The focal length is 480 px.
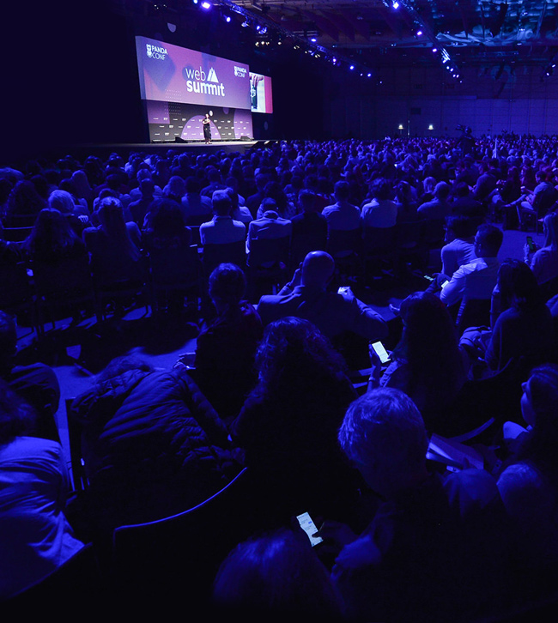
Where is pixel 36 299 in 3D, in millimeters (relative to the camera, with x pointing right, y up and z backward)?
(-2223, 114, -4434)

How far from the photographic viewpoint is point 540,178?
31.6 feet

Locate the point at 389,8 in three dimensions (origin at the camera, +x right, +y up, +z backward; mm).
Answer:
(3920, 10785, -17188)

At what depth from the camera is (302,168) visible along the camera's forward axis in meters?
11.3

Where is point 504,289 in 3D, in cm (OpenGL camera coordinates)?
(131, 13, -281)

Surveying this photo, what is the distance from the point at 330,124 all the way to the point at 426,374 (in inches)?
1429

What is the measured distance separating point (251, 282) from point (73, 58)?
12.7 meters

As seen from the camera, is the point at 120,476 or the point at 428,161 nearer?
the point at 120,476

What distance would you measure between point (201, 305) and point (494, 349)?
11.1 ft

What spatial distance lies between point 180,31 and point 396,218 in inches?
625

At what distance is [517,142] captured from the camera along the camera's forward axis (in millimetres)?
24266

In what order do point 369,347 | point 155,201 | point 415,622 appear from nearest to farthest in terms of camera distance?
point 415,622
point 369,347
point 155,201

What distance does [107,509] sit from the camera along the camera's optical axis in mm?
1694

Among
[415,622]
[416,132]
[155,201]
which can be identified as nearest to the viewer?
[415,622]

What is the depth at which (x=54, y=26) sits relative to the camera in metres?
13.4

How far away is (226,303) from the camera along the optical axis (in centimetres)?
290

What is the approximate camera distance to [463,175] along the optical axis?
9.30m

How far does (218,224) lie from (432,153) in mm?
15091

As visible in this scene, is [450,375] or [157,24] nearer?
[450,375]

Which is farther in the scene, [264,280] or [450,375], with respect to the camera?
[264,280]

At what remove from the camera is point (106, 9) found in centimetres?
1443

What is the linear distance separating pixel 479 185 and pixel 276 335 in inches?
318

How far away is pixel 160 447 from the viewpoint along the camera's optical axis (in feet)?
5.62
